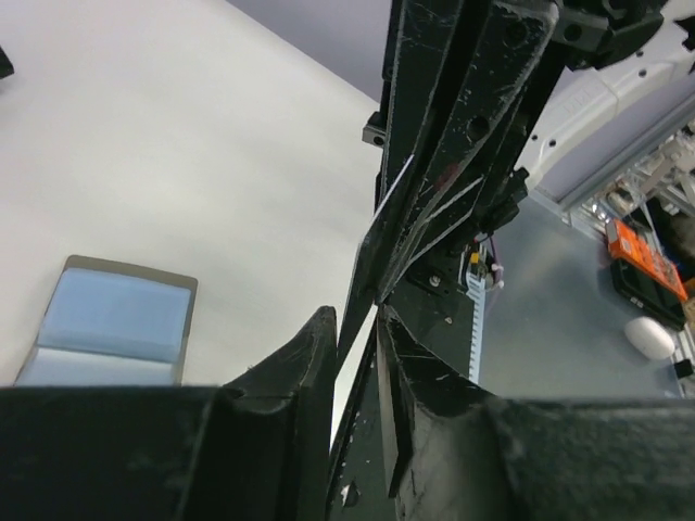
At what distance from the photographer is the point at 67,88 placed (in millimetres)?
442

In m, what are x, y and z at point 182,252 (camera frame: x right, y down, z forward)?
(-0.161, -0.008, 0.400)

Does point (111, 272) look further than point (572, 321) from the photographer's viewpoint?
No

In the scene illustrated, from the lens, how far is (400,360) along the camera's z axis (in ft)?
0.304

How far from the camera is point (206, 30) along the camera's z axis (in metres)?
0.617

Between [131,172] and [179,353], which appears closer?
[179,353]

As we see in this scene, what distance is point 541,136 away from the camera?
450mm

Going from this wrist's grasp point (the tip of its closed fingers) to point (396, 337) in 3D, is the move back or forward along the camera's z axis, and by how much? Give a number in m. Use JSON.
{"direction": "back", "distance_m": 0.039}

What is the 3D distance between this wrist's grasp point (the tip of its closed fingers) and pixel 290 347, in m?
0.050

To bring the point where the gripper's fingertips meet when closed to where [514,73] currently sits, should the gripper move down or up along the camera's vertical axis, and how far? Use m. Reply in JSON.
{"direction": "up", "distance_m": 0.086}

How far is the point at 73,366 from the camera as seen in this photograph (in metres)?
0.296

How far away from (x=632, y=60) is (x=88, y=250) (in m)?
0.544

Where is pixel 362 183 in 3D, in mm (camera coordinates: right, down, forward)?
(13, -107, 588)

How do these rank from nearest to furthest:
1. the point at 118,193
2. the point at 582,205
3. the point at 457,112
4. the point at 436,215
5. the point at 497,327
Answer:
the point at 457,112
the point at 436,215
the point at 118,193
the point at 497,327
the point at 582,205

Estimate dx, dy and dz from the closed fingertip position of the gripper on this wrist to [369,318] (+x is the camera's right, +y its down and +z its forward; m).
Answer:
(0.017, 0.044, 0.317)

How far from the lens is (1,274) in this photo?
31.8 cm

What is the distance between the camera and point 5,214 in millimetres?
344

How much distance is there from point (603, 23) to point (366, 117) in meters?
0.564

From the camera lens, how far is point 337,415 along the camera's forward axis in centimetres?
38.6

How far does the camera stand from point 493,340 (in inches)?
21.13

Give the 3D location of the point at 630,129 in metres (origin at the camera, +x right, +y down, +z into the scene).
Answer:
(0.482, -0.229, 0.729)

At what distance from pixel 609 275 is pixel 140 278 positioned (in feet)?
2.579

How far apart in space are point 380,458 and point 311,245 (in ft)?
0.760

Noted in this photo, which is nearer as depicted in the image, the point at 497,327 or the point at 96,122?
the point at 96,122

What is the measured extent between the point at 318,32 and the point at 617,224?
2.294 ft

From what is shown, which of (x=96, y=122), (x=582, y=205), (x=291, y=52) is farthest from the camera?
(x=582, y=205)

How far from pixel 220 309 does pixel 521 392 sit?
365 millimetres
